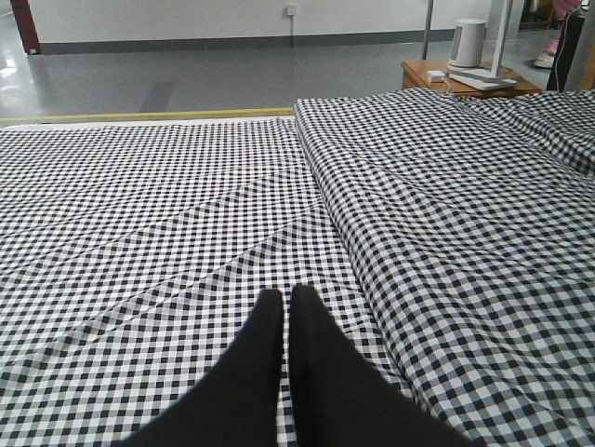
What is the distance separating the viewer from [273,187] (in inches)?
43.21

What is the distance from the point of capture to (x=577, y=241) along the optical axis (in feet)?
2.338

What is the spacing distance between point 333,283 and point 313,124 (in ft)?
1.938

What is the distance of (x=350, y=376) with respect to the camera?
7.7cm

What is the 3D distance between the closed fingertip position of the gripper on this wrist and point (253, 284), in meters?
0.691

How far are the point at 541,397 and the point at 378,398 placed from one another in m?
0.534

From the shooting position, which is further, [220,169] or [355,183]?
[220,169]

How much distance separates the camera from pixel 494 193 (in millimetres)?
866

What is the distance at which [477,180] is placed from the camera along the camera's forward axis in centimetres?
91.5

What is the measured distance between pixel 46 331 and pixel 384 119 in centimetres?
92.8

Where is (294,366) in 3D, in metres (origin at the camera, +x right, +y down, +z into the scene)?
(0.001, 0.035, 0.100)

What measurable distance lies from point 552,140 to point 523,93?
638 mm

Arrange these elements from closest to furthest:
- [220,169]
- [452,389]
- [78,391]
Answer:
[452,389], [78,391], [220,169]

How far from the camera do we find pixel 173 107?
3233 mm

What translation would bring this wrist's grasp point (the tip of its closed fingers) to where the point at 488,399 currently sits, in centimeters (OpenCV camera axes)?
(21.7, 18.0, 38.0)

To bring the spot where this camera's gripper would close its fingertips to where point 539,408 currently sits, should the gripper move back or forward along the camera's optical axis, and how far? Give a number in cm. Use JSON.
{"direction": "forward", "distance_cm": 35.9}

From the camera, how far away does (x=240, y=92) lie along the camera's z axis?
3495 millimetres

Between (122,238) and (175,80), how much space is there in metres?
3.105

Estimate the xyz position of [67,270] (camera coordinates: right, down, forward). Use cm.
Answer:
(-40.0, 11.8, 84.2)

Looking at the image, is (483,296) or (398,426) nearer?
(398,426)

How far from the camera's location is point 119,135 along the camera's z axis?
4.627 feet

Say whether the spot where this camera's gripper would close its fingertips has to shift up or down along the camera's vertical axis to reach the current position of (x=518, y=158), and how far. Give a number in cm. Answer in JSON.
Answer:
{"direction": "up", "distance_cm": 12.9}

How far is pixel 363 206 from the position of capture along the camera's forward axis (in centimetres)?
87.3

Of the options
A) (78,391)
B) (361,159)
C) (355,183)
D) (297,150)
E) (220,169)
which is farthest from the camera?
(297,150)

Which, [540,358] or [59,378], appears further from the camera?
[59,378]

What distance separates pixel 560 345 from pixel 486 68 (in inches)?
62.67

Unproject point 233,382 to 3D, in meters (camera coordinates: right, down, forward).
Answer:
(-0.009, 0.028, 0.074)
